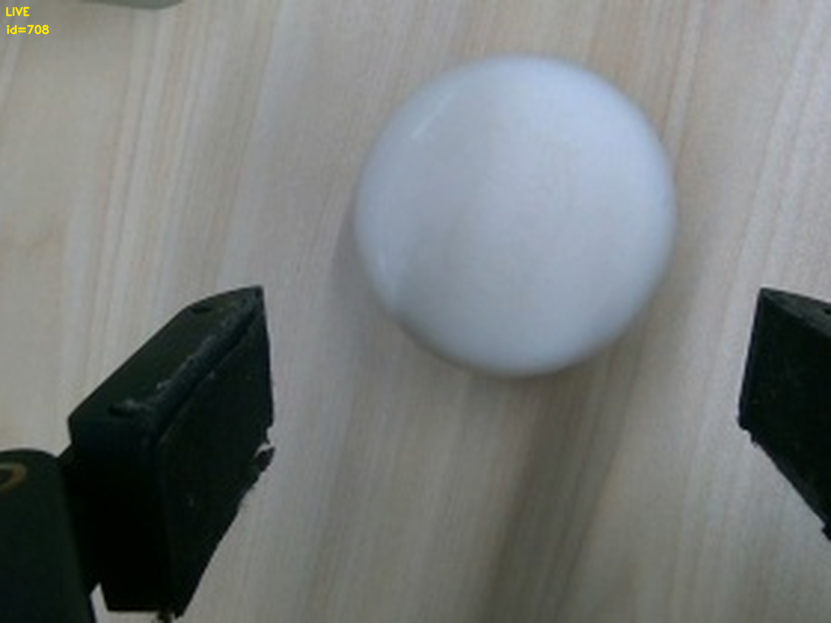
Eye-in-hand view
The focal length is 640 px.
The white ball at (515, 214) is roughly 6.1 cm across.
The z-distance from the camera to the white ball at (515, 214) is 12.3 cm.
